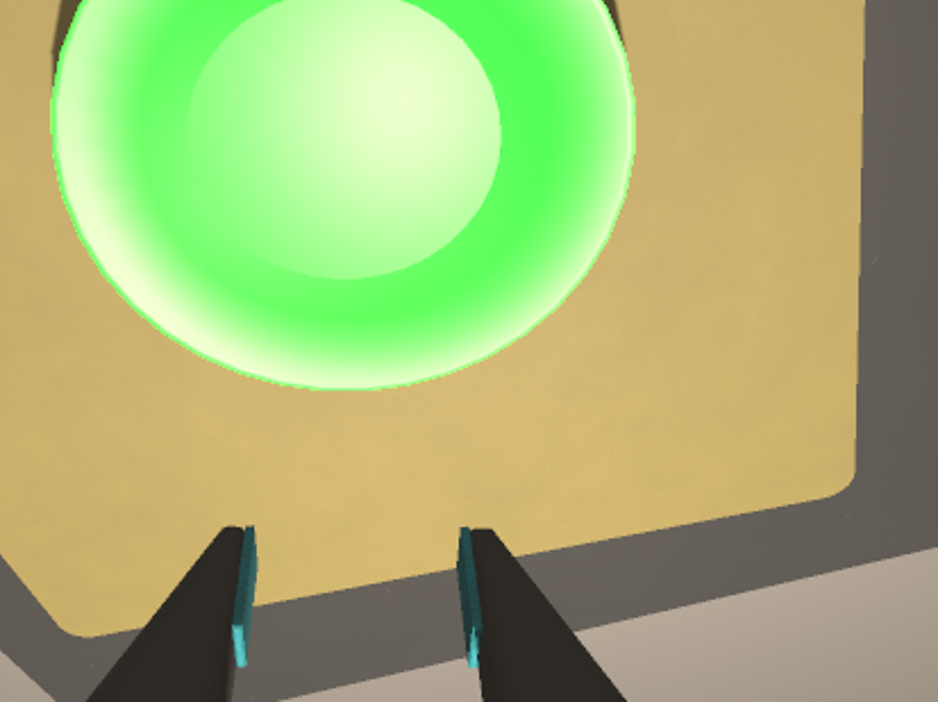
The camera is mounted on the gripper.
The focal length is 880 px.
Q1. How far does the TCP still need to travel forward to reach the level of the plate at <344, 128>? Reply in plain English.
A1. Approx. 23.2 cm.

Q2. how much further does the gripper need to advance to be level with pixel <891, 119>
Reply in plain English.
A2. That'd be 23.7 cm.

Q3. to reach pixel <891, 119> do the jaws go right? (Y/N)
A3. Y.

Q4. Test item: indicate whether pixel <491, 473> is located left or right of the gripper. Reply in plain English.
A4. Right!

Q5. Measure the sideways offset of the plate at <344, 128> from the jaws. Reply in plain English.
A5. Probably 0.5 cm left.

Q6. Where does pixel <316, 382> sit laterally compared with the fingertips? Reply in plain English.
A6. 1.7 cm left.

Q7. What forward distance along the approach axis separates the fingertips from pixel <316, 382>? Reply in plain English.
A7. 21.4 cm more.

